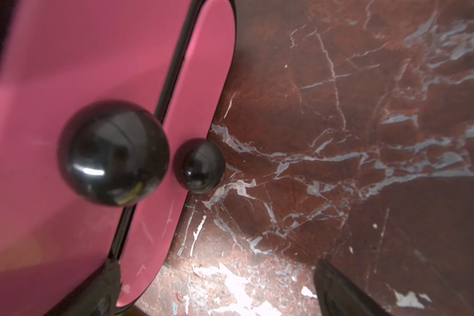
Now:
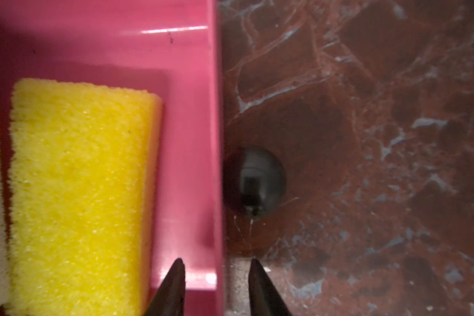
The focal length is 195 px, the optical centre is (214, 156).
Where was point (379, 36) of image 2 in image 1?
out of view
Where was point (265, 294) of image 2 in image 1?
on the gripper
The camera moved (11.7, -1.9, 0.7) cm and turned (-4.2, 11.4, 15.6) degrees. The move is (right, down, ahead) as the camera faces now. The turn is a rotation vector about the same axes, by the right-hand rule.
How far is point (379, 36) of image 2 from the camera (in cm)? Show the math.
Same point in image 1: out of view, so can't triangulate
Depth ≈ 9.9 cm
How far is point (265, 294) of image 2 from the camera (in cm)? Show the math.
Same point in image 1: it moves with the camera, so can't triangulate
Depth ≈ 7.0 cm
